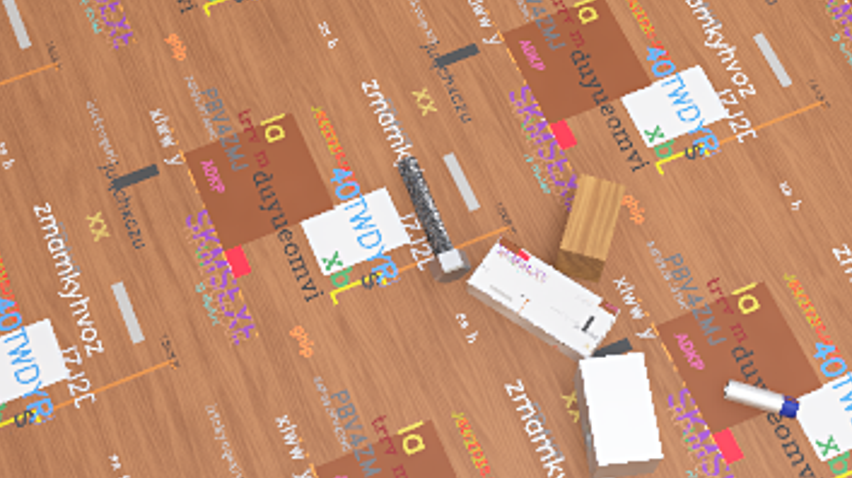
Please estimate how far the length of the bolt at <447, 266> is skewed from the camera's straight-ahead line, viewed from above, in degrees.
23°
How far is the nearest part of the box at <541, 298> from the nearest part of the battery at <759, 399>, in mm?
89 millimetres
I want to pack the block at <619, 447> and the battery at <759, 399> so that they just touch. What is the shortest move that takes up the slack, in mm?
58 millimetres
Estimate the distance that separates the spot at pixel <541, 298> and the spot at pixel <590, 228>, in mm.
60 millimetres
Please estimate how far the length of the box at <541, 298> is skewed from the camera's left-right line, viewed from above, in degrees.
34°
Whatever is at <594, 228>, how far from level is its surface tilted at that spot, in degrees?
0°
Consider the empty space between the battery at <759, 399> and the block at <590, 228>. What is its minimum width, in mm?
115 millimetres
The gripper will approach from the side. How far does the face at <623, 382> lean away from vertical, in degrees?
90°
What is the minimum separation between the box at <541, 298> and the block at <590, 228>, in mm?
7 millimetres
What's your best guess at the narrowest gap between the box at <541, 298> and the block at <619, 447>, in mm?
7 millimetres
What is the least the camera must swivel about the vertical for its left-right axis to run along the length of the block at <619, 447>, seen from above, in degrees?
83°
